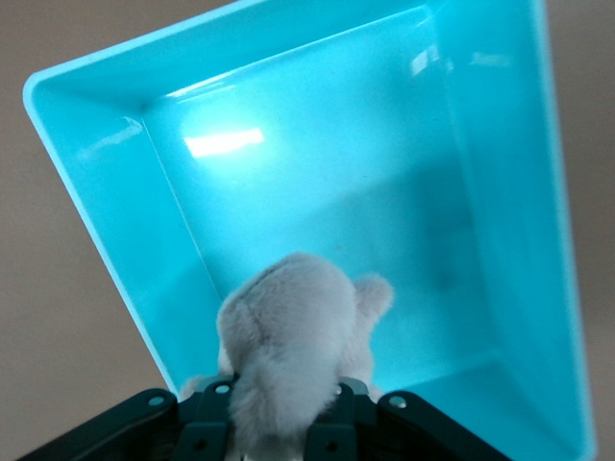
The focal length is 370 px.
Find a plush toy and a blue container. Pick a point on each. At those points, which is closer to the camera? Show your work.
Plush toy: at (295, 327), depth ≈ 13.3 cm
Blue container: at (372, 134), depth ≈ 28.0 cm
Comparison: 13.3 < 28.0
Answer: plush toy
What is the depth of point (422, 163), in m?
0.287
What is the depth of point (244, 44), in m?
0.221
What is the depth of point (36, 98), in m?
0.178
